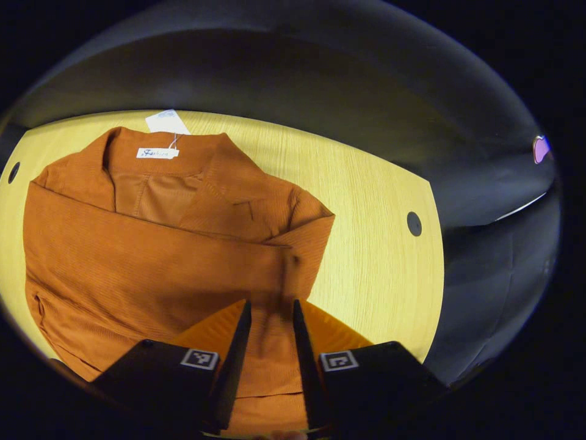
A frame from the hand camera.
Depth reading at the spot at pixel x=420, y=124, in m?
0.207 m.
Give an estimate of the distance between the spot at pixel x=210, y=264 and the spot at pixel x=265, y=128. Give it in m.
0.229 m.
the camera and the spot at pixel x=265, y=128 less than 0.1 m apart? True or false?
False.
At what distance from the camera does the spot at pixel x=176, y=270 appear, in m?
0.153 m.
